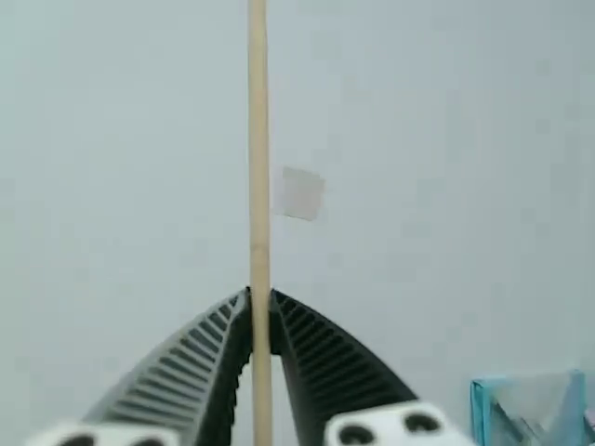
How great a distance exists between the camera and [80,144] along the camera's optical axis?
0.410 m

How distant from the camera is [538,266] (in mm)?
625

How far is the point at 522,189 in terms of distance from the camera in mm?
606

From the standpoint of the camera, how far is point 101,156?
41.7 cm

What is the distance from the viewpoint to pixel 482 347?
597mm

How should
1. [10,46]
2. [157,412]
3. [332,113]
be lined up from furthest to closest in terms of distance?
[332,113] → [10,46] → [157,412]

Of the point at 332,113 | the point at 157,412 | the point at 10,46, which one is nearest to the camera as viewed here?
the point at 157,412

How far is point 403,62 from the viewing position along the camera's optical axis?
530 millimetres

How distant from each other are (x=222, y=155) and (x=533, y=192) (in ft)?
1.485

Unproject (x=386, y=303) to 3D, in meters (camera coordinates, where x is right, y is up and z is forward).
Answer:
(0.116, -0.102, 0.540)

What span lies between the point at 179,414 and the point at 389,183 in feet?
1.591

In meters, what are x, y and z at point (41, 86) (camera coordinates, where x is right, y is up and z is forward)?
(-0.239, 0.129, 0.395)

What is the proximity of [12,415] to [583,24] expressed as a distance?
2.901ft

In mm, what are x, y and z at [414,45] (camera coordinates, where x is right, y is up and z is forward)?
(149, 226, 533)

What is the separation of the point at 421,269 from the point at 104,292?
38.3 centimetres

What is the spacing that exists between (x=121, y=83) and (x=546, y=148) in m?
0.573

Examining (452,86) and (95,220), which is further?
(452,86)

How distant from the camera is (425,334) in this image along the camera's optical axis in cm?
56.3

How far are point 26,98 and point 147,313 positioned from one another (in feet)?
0.772

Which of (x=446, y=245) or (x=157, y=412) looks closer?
(x=157, y=412)

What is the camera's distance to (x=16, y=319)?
1.306ft

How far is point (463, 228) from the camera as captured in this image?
57.6 cm

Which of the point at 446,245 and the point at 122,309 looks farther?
the point at 446,245
